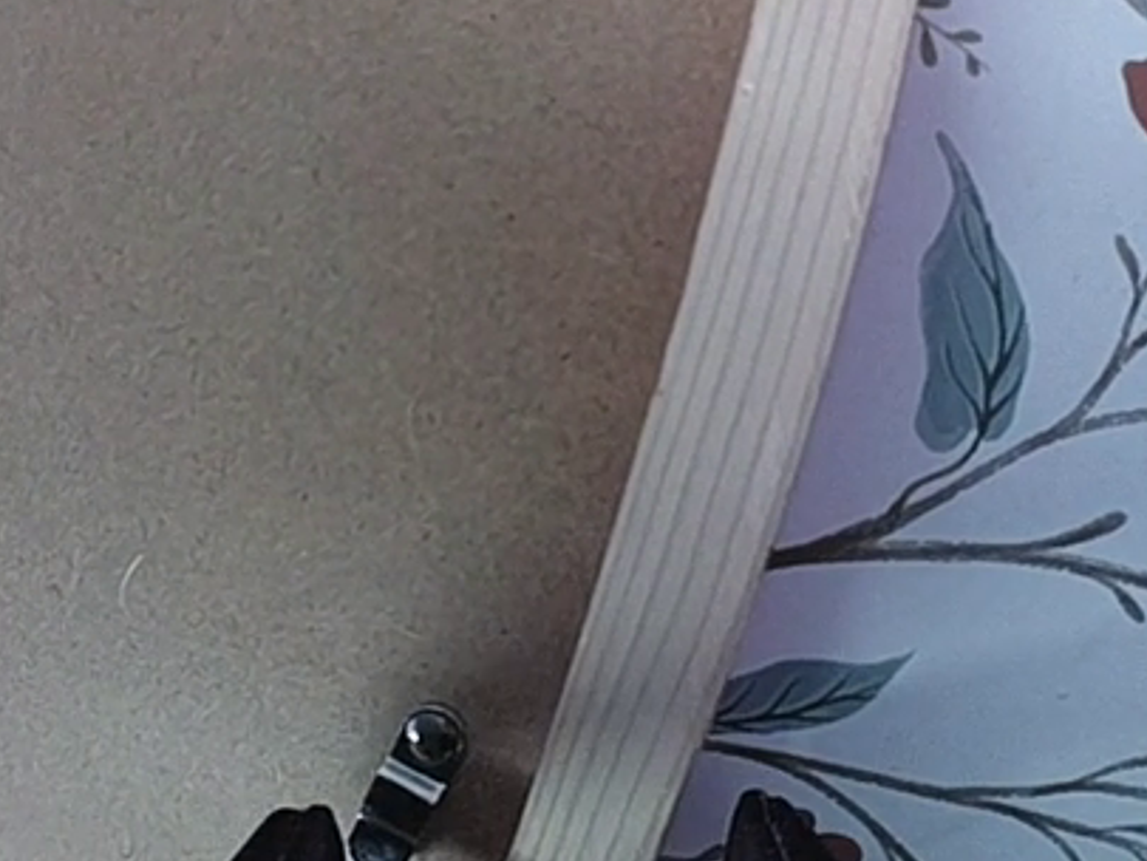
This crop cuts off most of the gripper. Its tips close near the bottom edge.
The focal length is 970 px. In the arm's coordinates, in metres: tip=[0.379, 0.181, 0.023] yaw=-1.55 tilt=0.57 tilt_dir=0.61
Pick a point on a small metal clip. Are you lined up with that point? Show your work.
Small metal clip: pixel (426, 757)
Spot straight below the gripper: (541, 835)
Gap right in the image ≈ -0.016 m
Gap up in the image ≈ 0.007 m
Image right, in the arm's axes = (cos(yaw), sin(yaw)) = (cos(-1.55), sin(-1.55)) = (0.021, -1.000)
Image up, in the arm's axes = (-sin(yaw), cos(yaw)) = (1.000, 0.021)
Move = gap right × image right + gap up × image up = -0.016 × (0.021, -1.000) + 0.007 × (1.000, 0.021) = (0.007, 0.016) m
Target = tip + move = (0.379, 0.181) + (0.007, 0.016) = (0.386, 0.197) m
Length of the move = √(0.007² + 0.016²) = 0.017 m
Lined up (within 0.02 m)? 0.017 < 0.02, so yes
